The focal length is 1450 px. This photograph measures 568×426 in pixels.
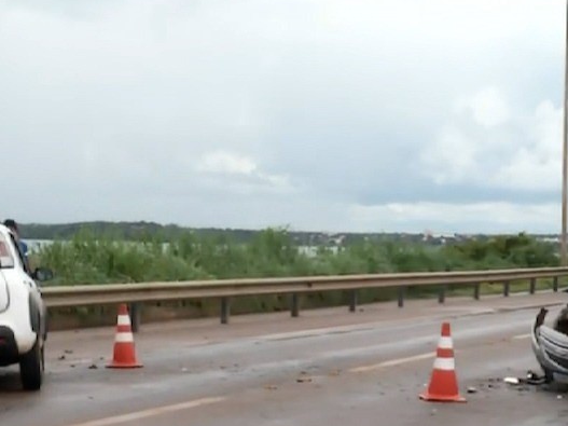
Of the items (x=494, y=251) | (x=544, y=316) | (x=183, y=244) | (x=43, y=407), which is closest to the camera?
(x=43, y=407)

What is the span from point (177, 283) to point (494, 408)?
11054 millimetres

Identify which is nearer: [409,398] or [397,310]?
[409,398]

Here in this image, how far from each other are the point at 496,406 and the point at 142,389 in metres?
3.46

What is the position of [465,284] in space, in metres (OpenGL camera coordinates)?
(4.70, -1.85, -37.57)

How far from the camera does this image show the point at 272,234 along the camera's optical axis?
34.6 meters

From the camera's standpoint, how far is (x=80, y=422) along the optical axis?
38.9ft

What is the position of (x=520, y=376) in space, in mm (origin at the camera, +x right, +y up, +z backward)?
(2657, -1844, -16273)

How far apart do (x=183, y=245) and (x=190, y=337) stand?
8758 mm

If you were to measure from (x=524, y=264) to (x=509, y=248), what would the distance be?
8.60 feet

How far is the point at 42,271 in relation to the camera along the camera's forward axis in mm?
14957

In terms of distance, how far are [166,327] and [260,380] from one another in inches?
358

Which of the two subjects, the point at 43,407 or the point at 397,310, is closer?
the point at 43,407

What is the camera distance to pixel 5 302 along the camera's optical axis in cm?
1360

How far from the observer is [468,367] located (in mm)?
17381

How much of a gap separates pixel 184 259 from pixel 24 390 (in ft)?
52.9

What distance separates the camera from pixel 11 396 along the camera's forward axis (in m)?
13.8

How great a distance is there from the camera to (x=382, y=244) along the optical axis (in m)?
41.8

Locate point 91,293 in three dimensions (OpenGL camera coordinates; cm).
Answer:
(-284, -119, -2146)

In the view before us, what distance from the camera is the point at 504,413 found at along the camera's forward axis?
13.1 metres

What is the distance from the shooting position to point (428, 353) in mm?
19203

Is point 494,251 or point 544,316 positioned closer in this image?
point 544,316

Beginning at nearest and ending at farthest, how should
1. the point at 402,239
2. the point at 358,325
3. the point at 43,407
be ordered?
the point at 43,407, the point at 358,325, the point at 402,239
